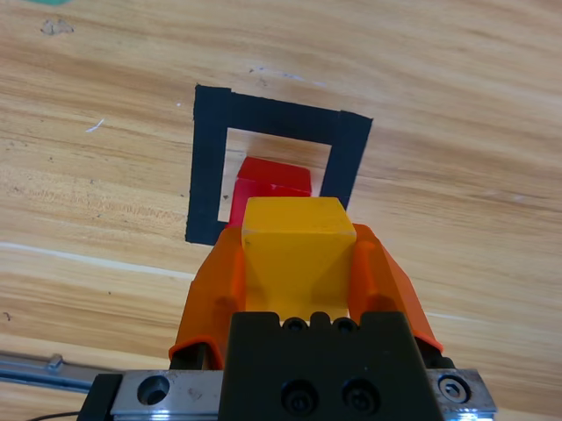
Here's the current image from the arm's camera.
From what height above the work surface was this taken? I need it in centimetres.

approx. 20.5 cm

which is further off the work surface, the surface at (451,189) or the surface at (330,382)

the surface at (330,382)

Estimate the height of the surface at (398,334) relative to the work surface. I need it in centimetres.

approx. 14.6 cm

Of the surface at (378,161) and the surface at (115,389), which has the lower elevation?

the surface at (378,161)

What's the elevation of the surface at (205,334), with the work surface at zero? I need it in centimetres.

approx. 13.8 cm

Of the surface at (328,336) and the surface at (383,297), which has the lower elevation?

the surface at (383,297)

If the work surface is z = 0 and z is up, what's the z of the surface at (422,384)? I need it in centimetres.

approx. 15.9 cm

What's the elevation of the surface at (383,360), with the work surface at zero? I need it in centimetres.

approx. 15.3 cm

